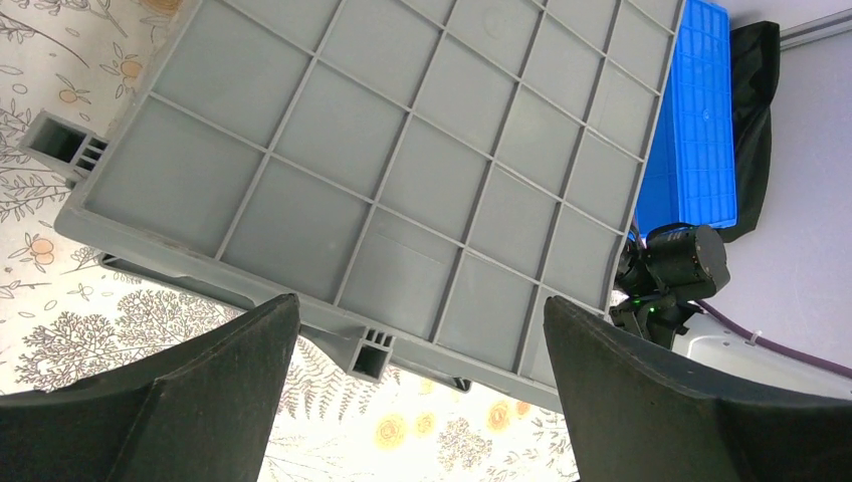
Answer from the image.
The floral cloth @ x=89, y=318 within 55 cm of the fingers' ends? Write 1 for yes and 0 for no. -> 1
